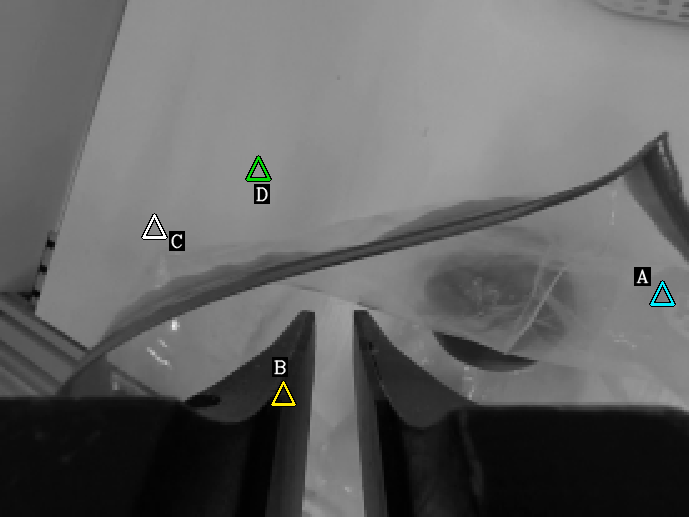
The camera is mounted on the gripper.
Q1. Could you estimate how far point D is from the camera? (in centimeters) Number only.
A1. 34.9

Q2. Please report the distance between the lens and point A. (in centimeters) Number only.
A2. 23.3

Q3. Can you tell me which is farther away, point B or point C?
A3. point C

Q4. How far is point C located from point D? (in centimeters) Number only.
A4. 12.2

